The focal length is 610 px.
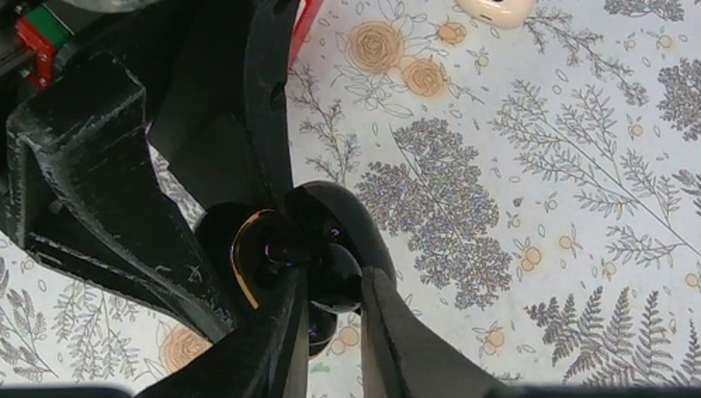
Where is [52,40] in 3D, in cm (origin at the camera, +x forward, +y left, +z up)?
(10.2, 5.1, 2.7)

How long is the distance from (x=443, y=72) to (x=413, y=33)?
1.39 inches

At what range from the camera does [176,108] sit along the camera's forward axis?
0.579 ft

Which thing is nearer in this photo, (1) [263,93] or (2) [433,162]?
(1) [263,93]

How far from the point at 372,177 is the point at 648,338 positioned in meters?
0.21

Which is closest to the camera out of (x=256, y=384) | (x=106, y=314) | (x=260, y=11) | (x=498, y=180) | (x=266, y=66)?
(x=256, y=384)

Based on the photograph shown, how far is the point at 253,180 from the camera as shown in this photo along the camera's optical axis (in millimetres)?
172

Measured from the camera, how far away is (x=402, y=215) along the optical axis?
40.5 centimetres

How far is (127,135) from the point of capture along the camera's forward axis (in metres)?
0.11

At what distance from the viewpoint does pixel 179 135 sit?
7.29 inches

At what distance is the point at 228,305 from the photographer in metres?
0.17

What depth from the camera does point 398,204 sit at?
40.6 cm

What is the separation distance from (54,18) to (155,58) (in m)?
0.04

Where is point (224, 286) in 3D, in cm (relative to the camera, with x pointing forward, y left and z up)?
(16.8, 3.5, -2.4)

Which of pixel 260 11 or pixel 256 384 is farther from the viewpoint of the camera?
pixel 260 11

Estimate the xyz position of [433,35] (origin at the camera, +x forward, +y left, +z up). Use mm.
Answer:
(432, -58, 115)

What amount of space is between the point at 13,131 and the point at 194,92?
0.225ft

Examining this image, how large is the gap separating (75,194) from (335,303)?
0.06 metres

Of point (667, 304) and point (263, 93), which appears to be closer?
point (263, 93)

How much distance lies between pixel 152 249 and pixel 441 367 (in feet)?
0.28

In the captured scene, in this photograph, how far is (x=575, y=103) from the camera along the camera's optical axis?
0.43 meters

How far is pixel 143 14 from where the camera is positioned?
119 mm

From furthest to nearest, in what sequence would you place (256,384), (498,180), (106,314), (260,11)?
(498,180) → (106,314) → (260,11) → (256,384)
